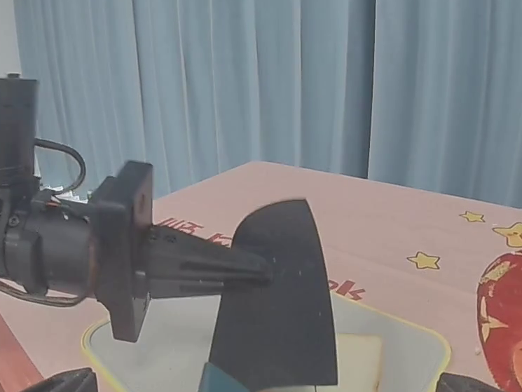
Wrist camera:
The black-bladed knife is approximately 61 mm in width.
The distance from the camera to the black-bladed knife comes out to 205 mm.
